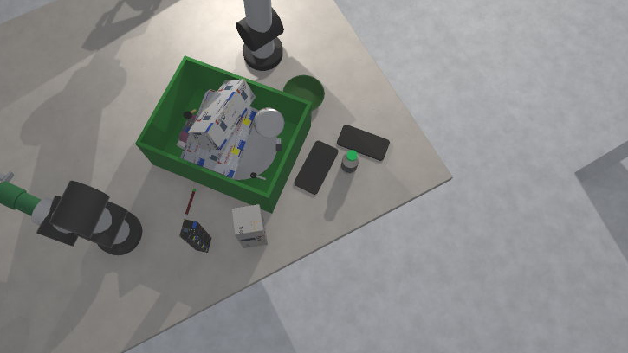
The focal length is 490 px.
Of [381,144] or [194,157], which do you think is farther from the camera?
[381,144]

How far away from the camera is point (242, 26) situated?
1.41m

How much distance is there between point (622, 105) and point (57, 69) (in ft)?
8.19

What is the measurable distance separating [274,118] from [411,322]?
1192mm

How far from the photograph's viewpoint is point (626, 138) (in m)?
2.40

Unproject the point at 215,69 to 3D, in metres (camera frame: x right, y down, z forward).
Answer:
(-0.284, -0.308, 1.389)

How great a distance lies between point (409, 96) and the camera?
2443 mm

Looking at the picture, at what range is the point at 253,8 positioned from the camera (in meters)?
1.31

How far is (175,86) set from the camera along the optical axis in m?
1.40

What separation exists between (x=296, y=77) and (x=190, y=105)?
0.35m

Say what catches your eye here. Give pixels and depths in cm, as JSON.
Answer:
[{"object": "box", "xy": [249, 226], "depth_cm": 122.2}, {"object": "bottle", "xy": [350, 162], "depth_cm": 140.2}, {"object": "bowl", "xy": [306, 89], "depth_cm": 156.1}, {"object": "phone", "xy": [316, 167], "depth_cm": 147.6}]

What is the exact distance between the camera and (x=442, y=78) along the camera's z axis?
2.48 meters

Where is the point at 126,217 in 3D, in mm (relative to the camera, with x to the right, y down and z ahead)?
(-539, 119, 1384)

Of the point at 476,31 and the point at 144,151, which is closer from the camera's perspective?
the point at 144,151

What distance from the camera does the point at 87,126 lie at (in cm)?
150.7

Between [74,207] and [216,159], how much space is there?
404 millimetres

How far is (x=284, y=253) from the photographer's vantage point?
1401 mm
